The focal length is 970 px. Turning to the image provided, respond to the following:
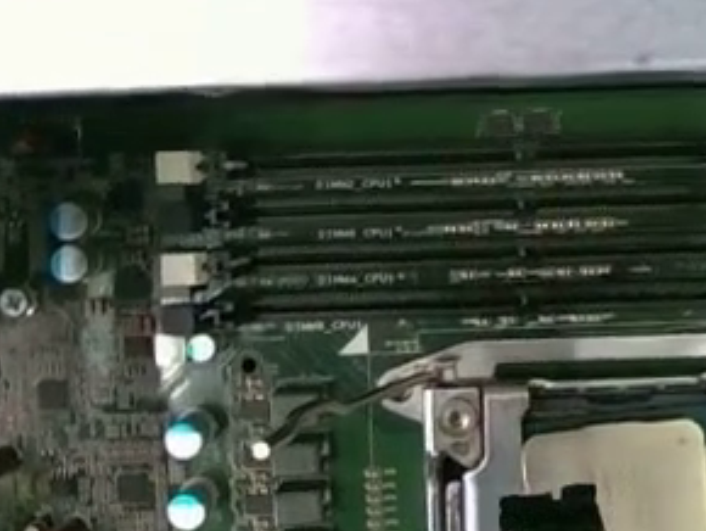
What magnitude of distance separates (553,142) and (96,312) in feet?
0.343

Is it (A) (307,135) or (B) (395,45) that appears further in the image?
(A) (307,135)

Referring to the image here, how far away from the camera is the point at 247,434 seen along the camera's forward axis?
21.7cm

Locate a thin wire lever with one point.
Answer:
(329, 405)

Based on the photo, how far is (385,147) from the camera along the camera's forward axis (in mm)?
206

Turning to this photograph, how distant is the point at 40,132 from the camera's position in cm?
21.7

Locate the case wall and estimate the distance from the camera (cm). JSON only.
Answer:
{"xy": [500, 30], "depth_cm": 5.7}

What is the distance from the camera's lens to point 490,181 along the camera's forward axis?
203mm

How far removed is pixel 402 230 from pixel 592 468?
6.3 centimetres

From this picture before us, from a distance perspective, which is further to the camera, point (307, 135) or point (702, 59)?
point (307, 135)

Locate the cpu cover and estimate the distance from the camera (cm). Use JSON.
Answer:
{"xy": [463, 454], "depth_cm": 20.9}

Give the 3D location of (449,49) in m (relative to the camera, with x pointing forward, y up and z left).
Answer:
(0.057, 0.013, -0.006)

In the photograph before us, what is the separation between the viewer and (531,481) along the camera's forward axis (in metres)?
0.202

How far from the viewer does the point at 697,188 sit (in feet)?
0.646

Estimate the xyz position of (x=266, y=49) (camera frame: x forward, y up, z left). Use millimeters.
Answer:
(59, 13, 5)

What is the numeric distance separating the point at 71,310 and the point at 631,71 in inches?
7.16

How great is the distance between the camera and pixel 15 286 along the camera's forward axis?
221 millimetres

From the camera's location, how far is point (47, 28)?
0.061m
